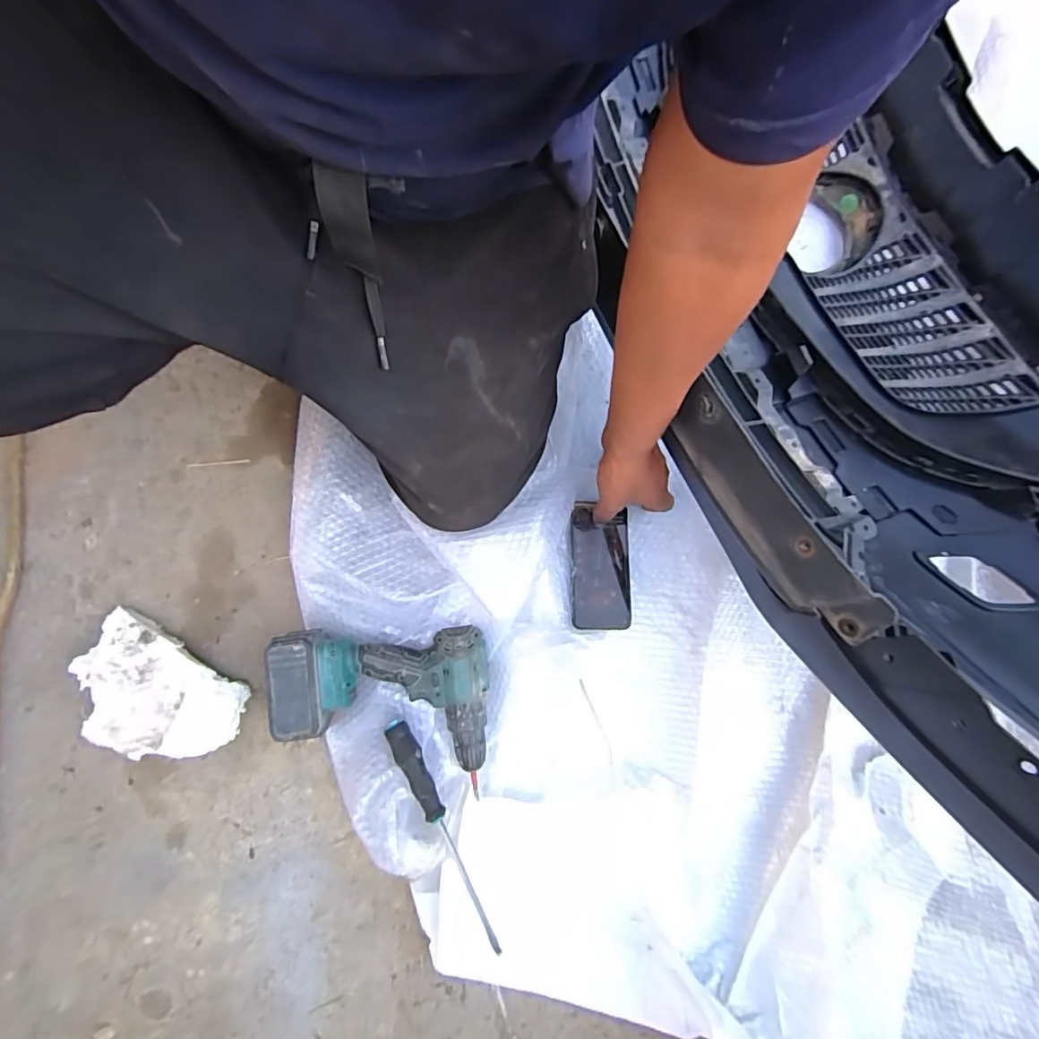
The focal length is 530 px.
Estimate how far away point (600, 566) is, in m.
0.67
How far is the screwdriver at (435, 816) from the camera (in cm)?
59.0
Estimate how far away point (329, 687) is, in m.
0.56
